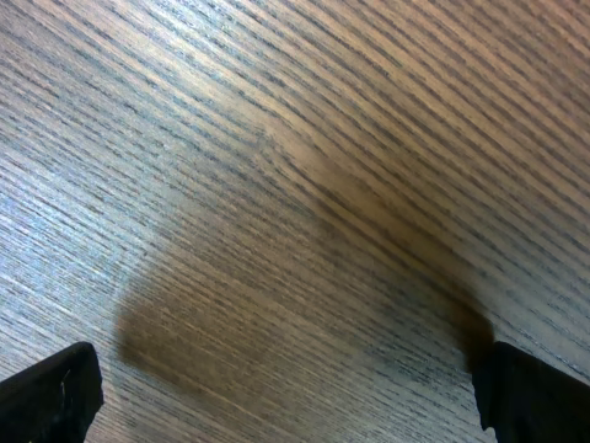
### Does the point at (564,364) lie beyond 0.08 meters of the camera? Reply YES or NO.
YES

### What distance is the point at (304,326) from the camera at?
0.099 meters

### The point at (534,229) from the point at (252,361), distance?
0.075 meters

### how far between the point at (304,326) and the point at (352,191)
0.036 meters

